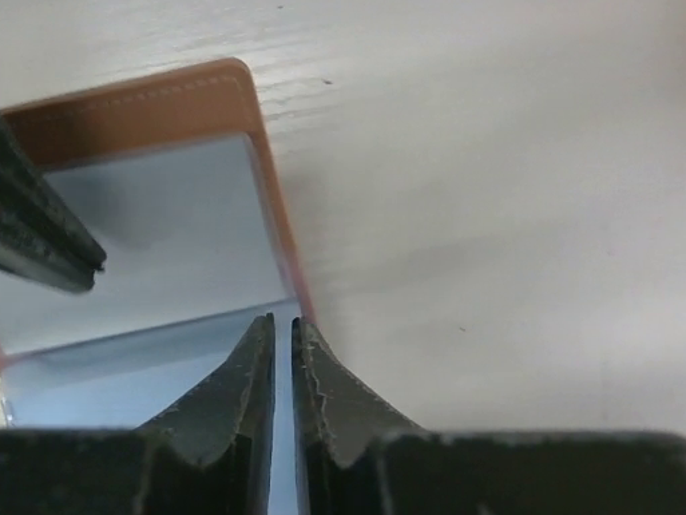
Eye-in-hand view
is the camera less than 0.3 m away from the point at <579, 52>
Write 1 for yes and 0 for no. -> 1
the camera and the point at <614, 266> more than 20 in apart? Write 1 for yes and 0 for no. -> 0
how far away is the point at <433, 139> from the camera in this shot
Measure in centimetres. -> 19.0
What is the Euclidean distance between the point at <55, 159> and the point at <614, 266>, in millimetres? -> 167
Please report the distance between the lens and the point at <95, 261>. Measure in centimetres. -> 13.4
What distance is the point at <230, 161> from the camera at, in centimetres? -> 13.7
